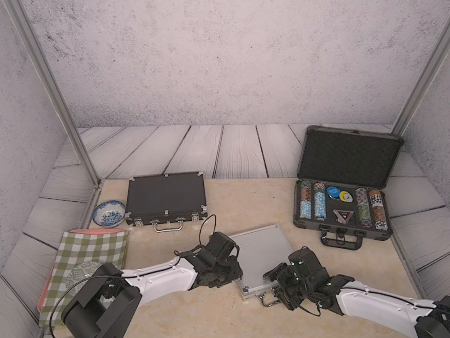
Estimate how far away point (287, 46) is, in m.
0.876
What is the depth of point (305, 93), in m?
0.986
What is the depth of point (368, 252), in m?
1.010
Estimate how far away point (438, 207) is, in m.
0.901
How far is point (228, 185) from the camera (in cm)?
122.4
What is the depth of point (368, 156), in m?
1.078
